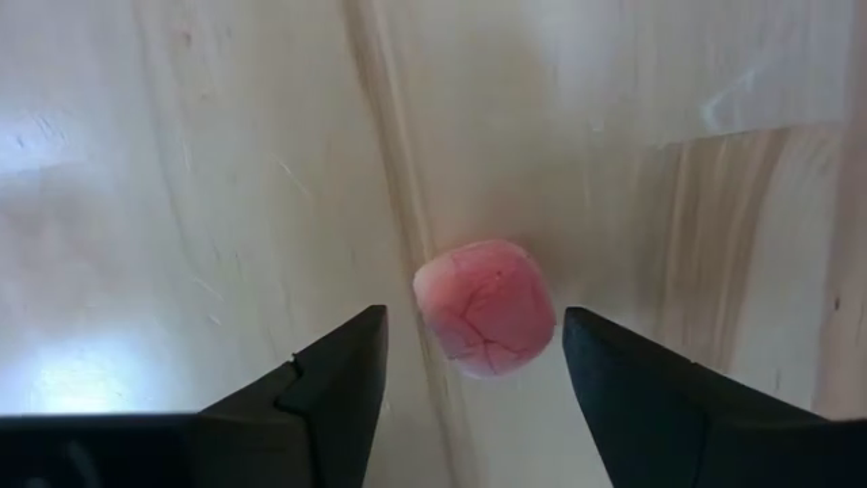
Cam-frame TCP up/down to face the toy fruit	Up.
